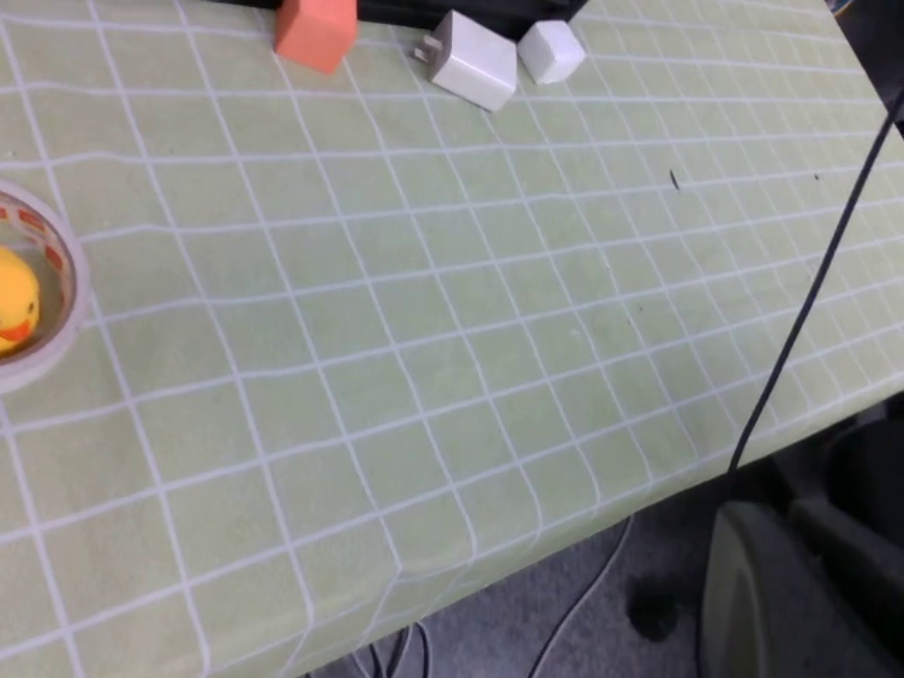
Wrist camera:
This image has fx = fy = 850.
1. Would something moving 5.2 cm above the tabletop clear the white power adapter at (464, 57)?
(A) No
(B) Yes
B
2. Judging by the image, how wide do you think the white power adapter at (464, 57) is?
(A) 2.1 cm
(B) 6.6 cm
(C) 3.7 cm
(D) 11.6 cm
B
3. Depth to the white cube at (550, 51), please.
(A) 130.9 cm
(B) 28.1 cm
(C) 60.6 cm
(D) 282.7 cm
C
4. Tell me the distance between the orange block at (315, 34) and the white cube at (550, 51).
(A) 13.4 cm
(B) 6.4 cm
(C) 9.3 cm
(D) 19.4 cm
D
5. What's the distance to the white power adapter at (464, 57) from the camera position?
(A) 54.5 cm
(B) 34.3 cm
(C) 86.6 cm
A
